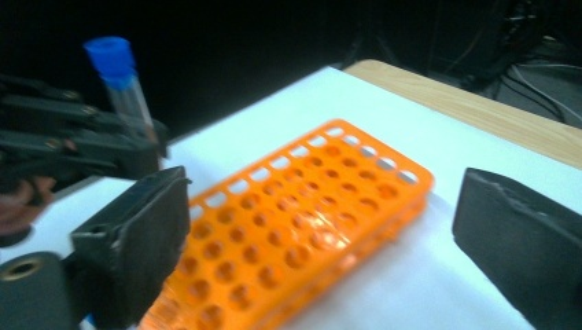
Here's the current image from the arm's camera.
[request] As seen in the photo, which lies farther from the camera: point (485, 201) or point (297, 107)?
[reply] point (297, 107)
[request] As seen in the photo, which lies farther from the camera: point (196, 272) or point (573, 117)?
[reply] point (573, 117)
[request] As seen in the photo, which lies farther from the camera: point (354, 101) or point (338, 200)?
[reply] point (354, 101)
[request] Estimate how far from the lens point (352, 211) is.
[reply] about 22.9 centimetres
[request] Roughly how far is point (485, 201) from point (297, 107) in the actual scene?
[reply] about 36.7 centimetres
